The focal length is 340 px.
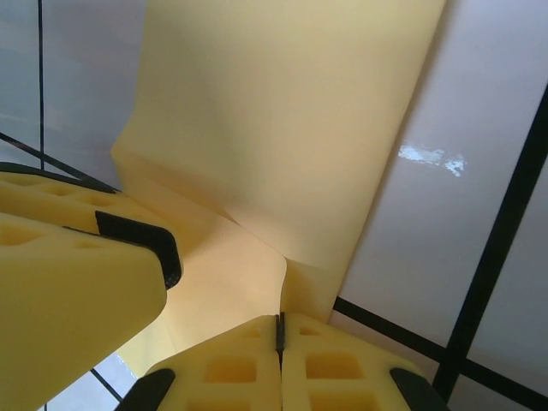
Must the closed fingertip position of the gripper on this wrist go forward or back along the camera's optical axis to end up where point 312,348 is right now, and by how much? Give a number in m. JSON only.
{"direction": "back", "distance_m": 0.023}

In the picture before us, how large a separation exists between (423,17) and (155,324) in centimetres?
13.3

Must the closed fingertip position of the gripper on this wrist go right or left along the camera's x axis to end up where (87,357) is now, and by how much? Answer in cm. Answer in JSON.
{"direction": "left", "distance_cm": 3.8}

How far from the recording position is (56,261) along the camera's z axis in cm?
6.0

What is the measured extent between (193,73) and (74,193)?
0.168 ft

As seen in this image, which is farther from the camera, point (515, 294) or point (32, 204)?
point (32, 204)

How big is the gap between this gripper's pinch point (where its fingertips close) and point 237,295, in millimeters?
19

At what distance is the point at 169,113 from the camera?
4.45 inches

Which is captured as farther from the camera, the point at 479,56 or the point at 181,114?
the point at 181,114

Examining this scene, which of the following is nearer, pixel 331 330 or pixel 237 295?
pixel 331 330

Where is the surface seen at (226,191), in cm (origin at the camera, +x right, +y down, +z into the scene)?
(-1.4, -0.5, 10.2)

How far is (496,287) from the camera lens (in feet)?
0.22

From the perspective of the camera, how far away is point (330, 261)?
0.282 ft

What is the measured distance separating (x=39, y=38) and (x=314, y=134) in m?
0.16

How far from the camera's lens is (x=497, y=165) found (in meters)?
0.06

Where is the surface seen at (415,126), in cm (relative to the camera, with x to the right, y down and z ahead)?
(3.0, -1.7, 7.0)

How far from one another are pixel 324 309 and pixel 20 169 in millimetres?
106

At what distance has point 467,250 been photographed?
0.07 meters

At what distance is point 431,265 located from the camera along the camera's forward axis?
72 millimetres

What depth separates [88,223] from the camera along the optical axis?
0.288ft

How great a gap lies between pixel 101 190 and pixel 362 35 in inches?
3.55

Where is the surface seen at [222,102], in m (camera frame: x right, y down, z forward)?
(-0.015, -0.031, 0.099)

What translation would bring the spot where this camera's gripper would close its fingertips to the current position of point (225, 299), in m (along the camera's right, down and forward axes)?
(-0.017, -0.006, 0.015)

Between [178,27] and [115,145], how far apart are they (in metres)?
0.05

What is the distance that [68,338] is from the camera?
0.06 meters

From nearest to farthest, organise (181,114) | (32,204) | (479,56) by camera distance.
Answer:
(479,56), (32,204), (181,114)

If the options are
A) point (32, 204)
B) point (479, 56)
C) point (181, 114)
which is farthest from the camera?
point (181, 114)
